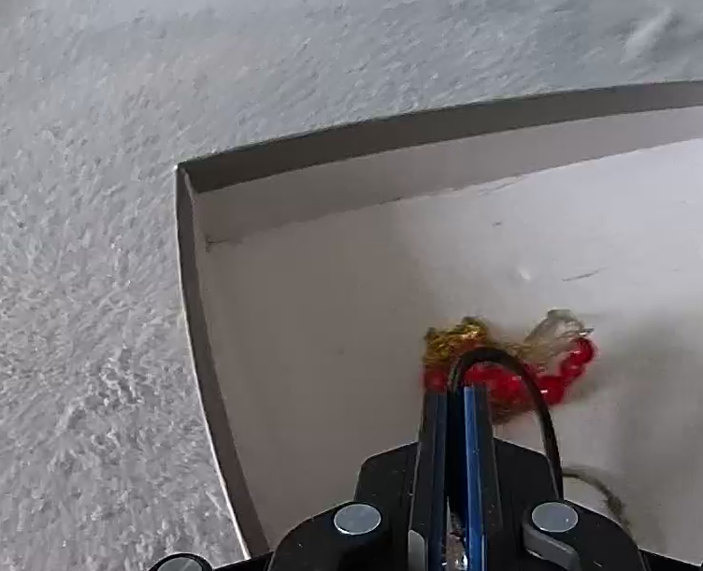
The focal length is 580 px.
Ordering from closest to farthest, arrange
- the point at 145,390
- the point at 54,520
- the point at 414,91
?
the point at 54,520, the point at 145,390, the point at 414,91

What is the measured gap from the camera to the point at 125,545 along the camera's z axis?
0.440 feet

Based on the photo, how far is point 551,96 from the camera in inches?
7.97

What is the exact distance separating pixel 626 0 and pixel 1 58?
447 mm

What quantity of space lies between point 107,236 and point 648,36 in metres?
0.361

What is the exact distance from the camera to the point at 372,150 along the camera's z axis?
194mm

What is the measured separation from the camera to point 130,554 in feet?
0.434

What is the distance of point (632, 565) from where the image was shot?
0.203 ft

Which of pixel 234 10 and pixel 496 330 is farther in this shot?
pixel 234 10

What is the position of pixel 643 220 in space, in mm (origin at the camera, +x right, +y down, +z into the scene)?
(117, -26, 210)

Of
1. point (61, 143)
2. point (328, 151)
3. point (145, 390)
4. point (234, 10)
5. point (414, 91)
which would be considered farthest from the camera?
point (234, 10)

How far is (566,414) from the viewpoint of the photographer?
159 millimetres

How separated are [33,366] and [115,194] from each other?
79 mm

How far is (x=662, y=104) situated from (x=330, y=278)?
0.554ft

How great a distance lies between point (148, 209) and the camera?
0.210 metres

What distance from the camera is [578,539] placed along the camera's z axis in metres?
0.069

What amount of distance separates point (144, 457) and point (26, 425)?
0.137 feet

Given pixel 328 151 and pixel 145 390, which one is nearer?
pixel 145 390

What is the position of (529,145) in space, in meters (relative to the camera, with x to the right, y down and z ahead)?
(0.069, -0.056, 0.215)

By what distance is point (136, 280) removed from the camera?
18.9 cm

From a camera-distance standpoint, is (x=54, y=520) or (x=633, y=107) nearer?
(x=54, y=520)

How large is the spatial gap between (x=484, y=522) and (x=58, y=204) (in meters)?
0.203

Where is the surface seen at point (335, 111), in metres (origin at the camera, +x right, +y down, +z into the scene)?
(-0.009, -0.079, 0.257)
